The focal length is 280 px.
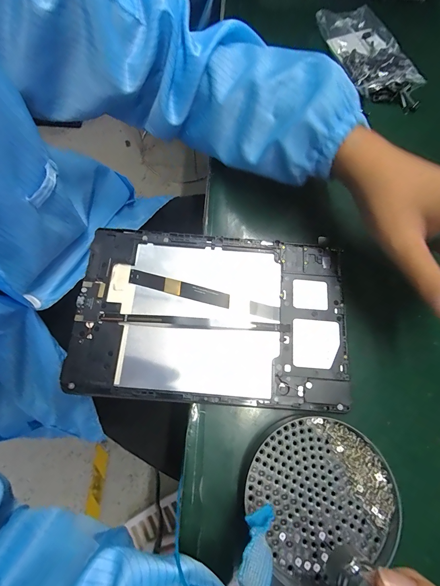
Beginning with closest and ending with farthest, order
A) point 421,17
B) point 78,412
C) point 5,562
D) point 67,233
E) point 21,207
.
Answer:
point 5,562 → point 21,207 → point 67,233 → point 78,412 → point 421,17

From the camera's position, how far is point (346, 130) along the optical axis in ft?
0.700

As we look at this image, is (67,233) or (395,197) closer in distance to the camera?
(395,197)

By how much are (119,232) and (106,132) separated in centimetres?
134.6

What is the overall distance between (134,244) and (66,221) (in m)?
0.091

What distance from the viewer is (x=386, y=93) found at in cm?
33.9

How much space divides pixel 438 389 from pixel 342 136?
235 millimetres

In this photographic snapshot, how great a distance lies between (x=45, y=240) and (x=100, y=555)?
0.261 metres

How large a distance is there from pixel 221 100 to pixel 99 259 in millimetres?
184

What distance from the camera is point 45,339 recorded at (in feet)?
1.070

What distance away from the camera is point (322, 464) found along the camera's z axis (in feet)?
0.738

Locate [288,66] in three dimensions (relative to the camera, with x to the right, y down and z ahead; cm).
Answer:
(5.8, -19.2, 23.8)

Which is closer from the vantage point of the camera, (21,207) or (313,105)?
(313,105)

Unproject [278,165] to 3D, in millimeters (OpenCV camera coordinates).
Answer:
(52, -114, 251)

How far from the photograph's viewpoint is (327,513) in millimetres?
216

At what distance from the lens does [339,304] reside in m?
0.258

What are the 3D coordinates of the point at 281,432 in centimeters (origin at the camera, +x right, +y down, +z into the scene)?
(5.1, 11.5, 23.1)

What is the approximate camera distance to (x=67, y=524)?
0.210 metres

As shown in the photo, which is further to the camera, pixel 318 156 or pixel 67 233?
pixel 67 233

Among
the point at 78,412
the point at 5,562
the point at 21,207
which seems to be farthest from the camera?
the point at 78,412

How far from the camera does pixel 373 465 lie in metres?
0.221

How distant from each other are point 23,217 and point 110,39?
0.162 meters

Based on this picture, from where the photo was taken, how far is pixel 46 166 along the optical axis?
248 millimetres
